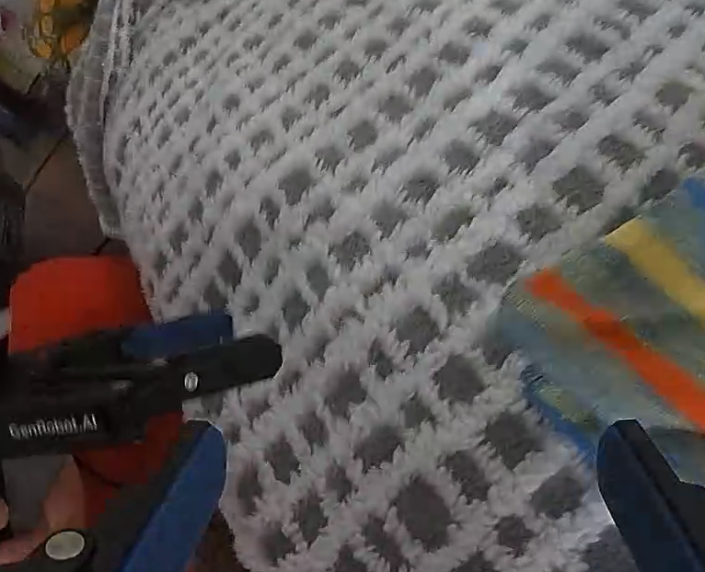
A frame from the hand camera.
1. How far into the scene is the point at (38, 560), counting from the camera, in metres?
0.068m
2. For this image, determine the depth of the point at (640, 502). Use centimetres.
8.6cm
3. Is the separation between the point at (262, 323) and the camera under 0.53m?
Yep
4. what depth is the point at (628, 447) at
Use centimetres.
9.5cm
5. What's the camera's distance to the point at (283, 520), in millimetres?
221mm
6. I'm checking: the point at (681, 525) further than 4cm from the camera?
Yep
